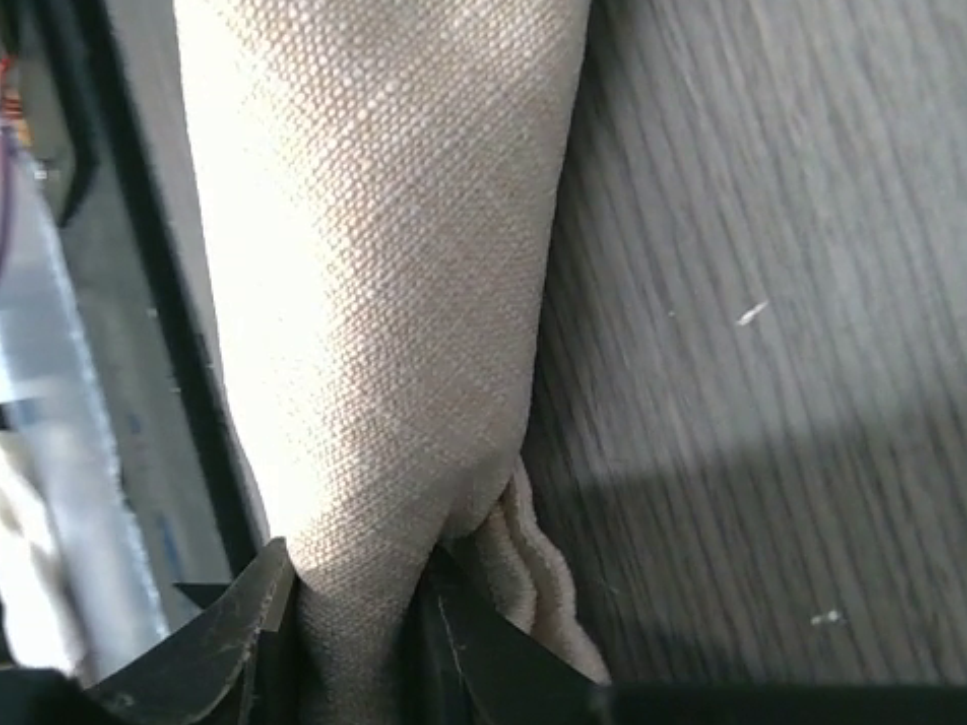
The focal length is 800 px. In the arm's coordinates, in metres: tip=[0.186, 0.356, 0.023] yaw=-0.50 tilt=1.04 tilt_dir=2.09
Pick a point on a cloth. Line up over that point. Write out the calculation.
Cloth: pixel (378, 120)
Going straight down, the gripper lands at: (417, 542)
Error right in the image ≈ 0.029 m (measured parallel to the ground, though from here the point appears left of the landing spot)
Error up in the image ≈ 0.076 m
Image right, in the arm's axes = (cos(yaw), sin(yaw)) = (cos(-0.50), sin(-0.50)) = (0.878, -0.479)
Image up, in the arm's axes = (-sin(yaw), cos(yaw)) = (0.479, 0.878)
Move = error right × image right + error up × image up = 0.029 × (0.878, -0.479) + 0.076 × (0.479, 0.878) = (0.062, 0.053) m
New position = tip + move = (0.186, 0.356) + (0.062, 0.053) = (0.248, 0.409) m
Length of the move = √(0.062² + 0.053²) = 0.082 m
Lined up already (within 0.02 m)? 0.082 ≥ 0.02, so no
